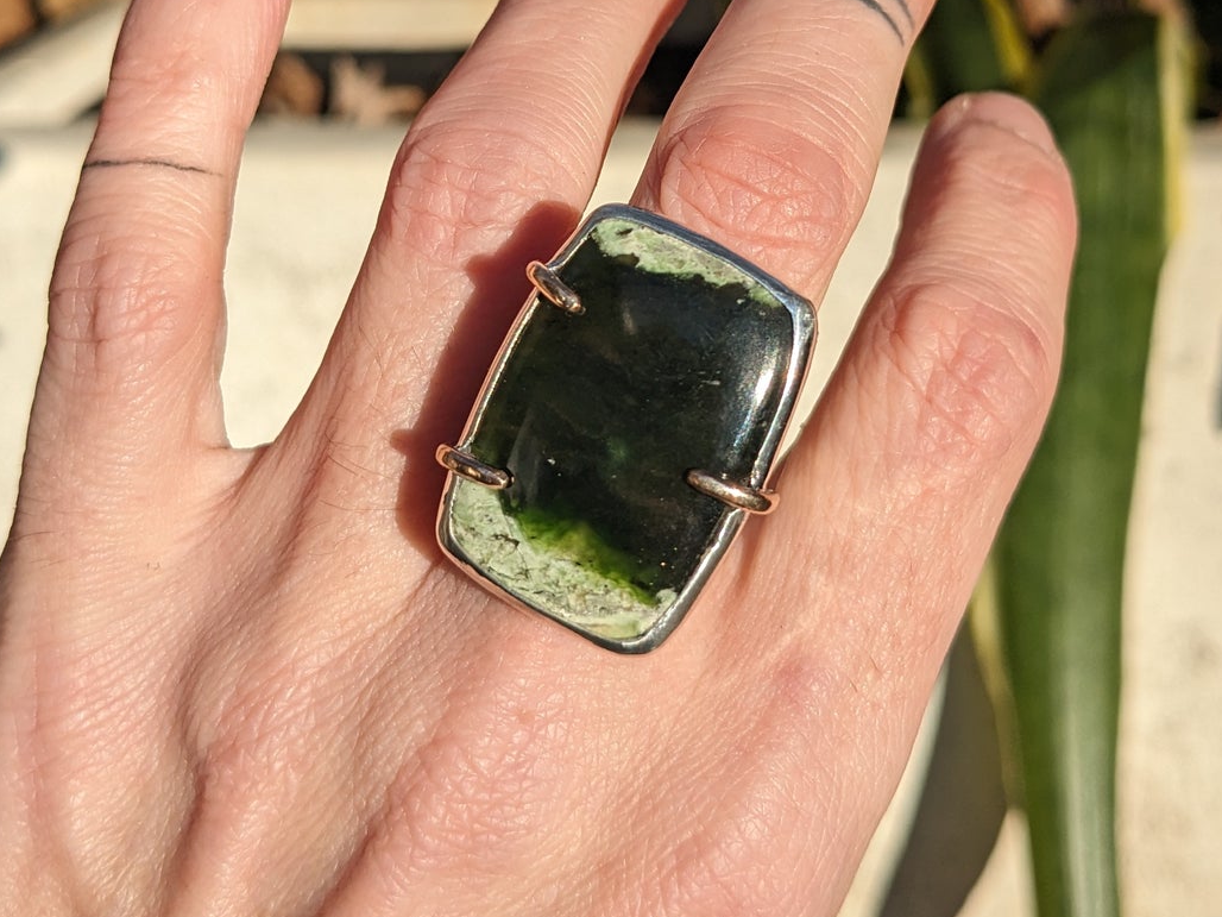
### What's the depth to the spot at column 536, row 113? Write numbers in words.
Seventeen centimetres

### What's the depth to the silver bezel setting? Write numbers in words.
Fifteen centimetres

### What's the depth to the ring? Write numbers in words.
Fifteen centimetres

